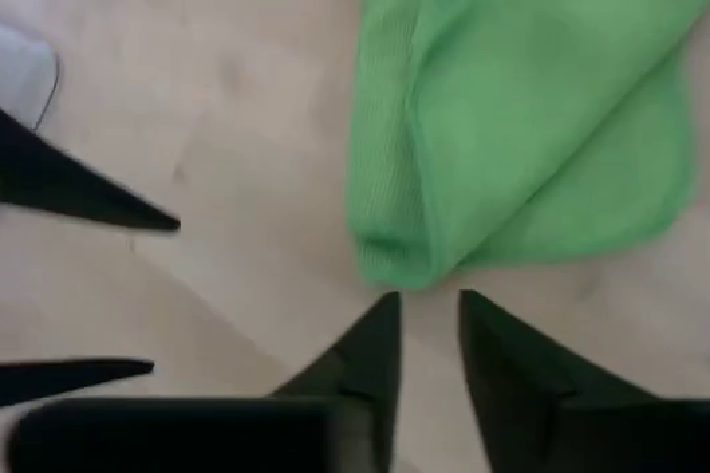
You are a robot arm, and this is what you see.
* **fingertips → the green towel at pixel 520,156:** 7.8 centimetres
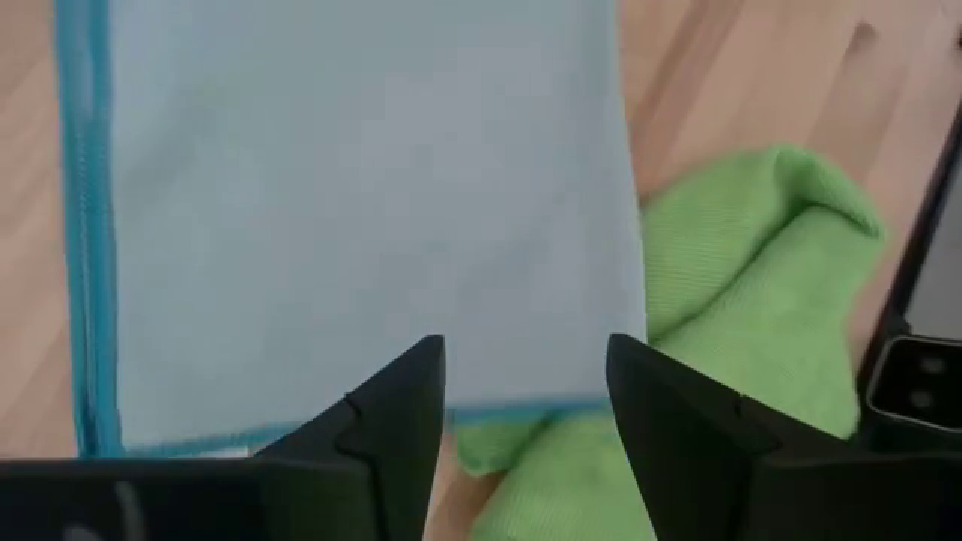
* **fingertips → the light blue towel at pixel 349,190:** 10.4 centimetres
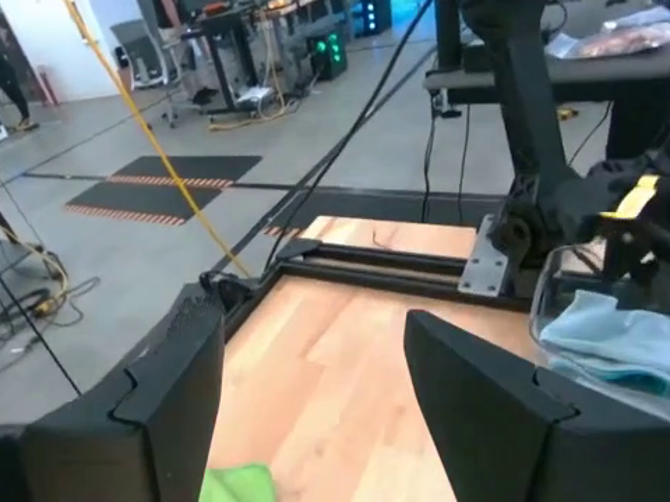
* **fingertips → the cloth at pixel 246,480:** 40.6 centimetres
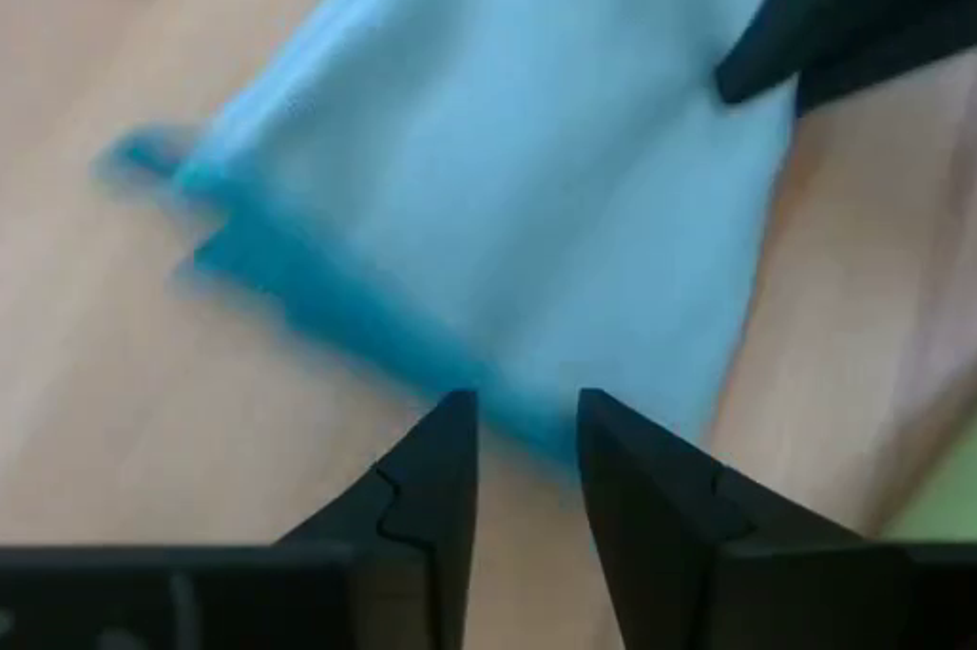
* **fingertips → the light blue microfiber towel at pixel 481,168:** 5.4 centimetres
